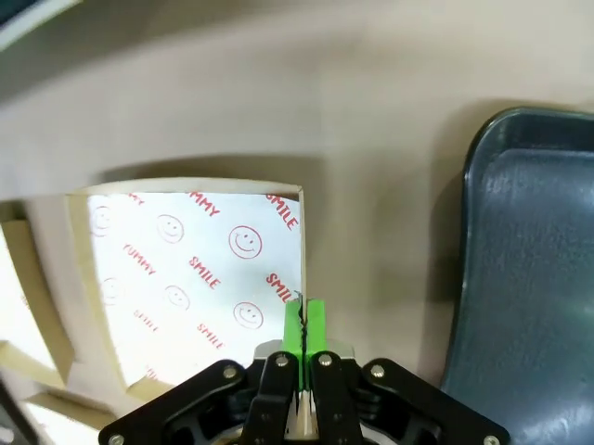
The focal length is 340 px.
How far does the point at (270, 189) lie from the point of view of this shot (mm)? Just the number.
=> 154
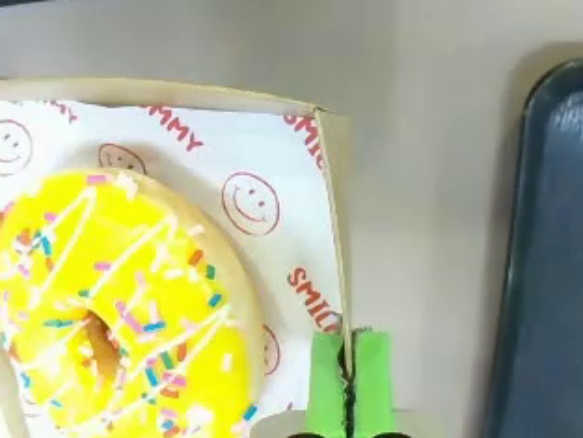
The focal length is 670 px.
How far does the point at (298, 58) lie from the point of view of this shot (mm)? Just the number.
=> 340
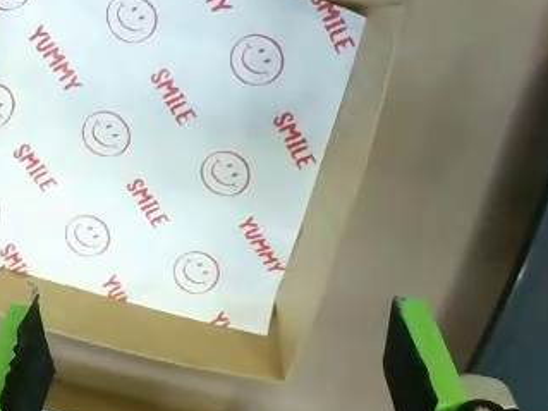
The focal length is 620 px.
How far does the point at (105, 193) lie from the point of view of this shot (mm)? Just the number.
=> 230
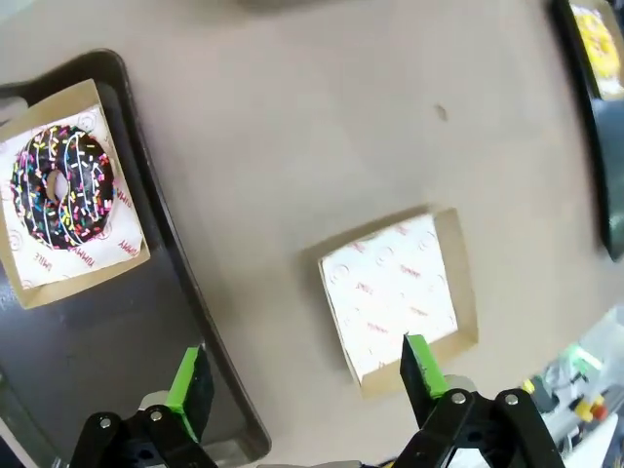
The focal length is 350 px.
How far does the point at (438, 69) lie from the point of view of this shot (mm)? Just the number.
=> 293
